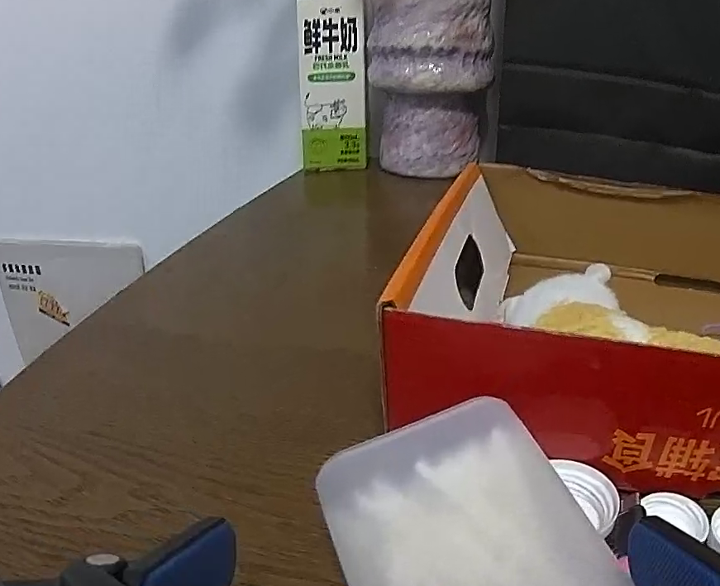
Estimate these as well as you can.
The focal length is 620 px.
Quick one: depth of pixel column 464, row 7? It's roughly 22.5 inches from the lens.
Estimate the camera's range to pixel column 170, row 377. I'd estimate 12.9 inches.
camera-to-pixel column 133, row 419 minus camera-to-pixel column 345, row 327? My estimate is -2.9 inches.
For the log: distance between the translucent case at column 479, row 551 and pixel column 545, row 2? Estimated: 22.0 inches.
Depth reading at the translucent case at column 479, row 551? It's 5.4 inches away.
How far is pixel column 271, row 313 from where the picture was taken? 15.3 inches, roughly.
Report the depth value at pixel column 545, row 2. Around 21.4 inches.
